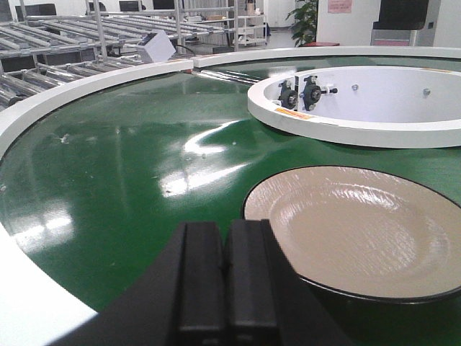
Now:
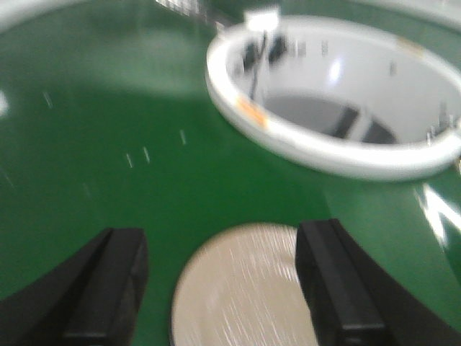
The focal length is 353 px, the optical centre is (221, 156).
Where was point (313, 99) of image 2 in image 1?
hidden
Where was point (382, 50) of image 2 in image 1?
[410, 73]
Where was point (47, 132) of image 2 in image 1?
[121, 150]
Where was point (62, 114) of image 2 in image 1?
[131, 140]
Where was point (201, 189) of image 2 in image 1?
[257, 166]
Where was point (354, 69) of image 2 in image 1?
[388, 98]
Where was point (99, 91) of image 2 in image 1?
[160, 125]
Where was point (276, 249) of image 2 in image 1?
[337, 178]
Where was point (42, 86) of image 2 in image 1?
[114, 128]
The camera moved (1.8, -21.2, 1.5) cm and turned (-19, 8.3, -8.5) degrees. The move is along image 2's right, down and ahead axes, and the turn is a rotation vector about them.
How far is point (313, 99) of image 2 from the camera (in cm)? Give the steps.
Match in image 1: hidden, so can't triangulate
Depth ~ 107.0 cm
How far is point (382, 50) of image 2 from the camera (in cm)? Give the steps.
Match in image 1: (410, 73)
Lens distortion: small
With the camera's turn undone = (410, 73) rotated by (19, -8.3, 8.5) degrees = (387, -26)
Shift in y = -26 - 50 = -76 px
Pixels from centre = -26 - 156 = -182 px
Depth = (focal length * move down - pixels from centre * move ahead) / shift = (353 * (-21.2) - (-182) * 1.5) / (-76) = (-7483.6 - (-273)) / (-76) = -7210.6 / (-76) = 94.9 cm
